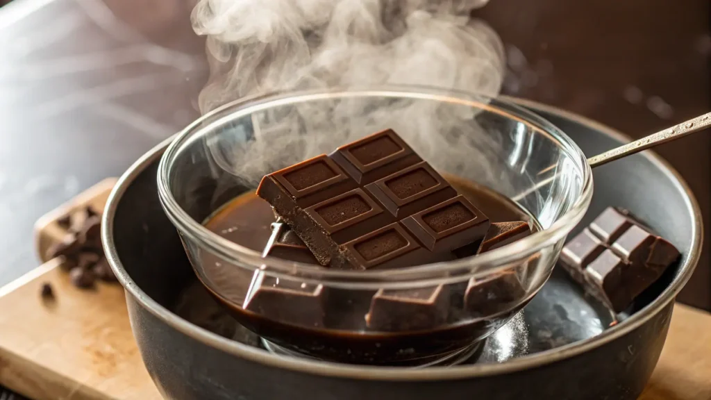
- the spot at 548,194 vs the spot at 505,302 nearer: the spot at 505,302
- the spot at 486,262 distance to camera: 16 inches
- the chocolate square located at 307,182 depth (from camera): 18 inches
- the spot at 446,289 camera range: 16 inches
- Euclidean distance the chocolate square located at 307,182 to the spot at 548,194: 5 inches
